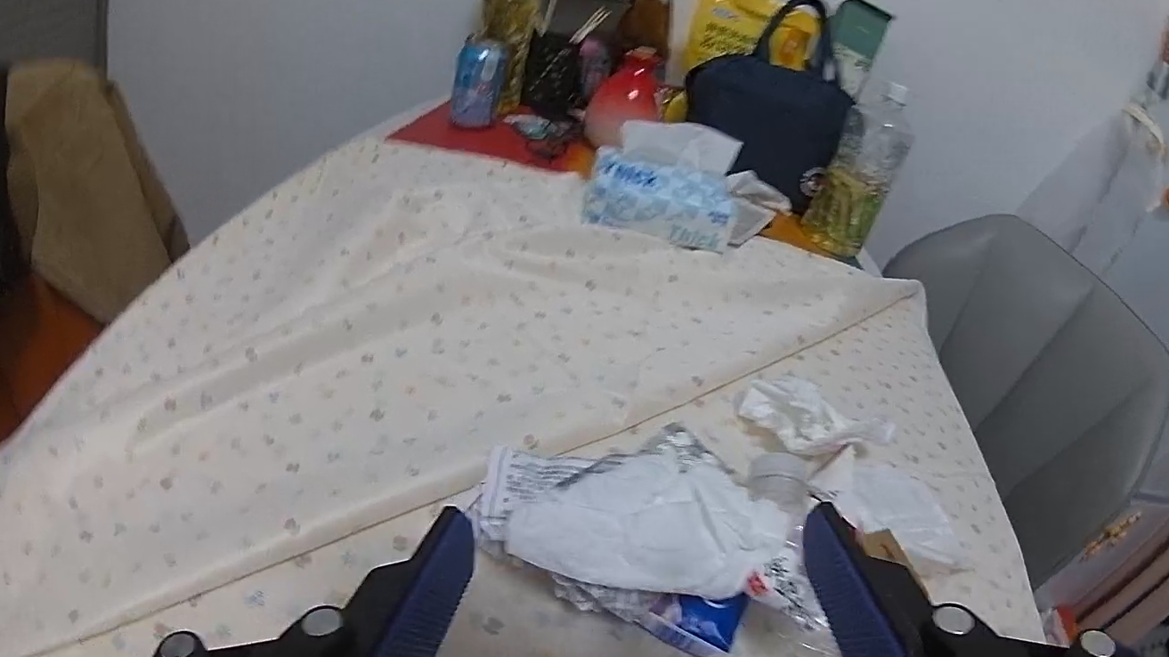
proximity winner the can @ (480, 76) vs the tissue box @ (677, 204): The tissue box
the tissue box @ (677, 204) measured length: 5.3in
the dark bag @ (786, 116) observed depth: 24.7in
